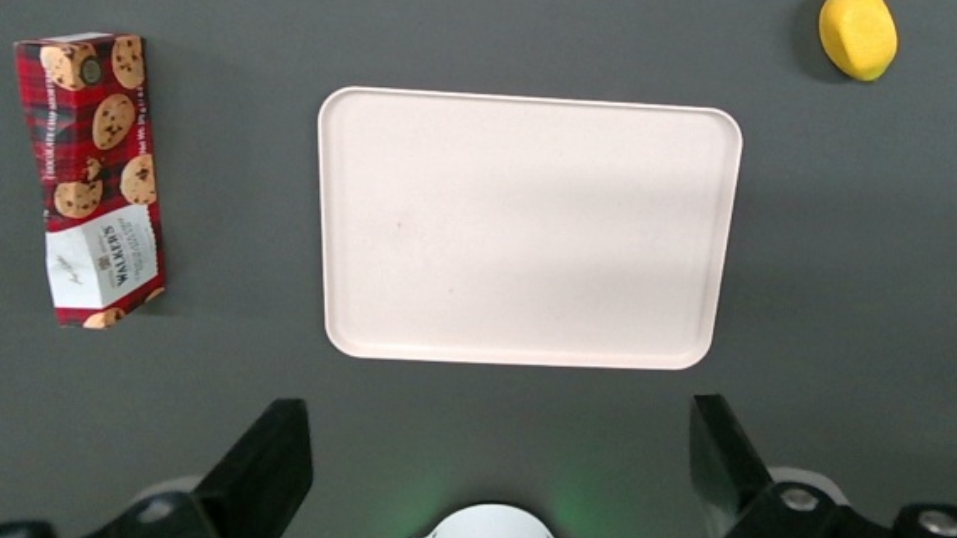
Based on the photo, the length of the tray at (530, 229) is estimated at 0.344 m.
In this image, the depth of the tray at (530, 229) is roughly 0.552 m.
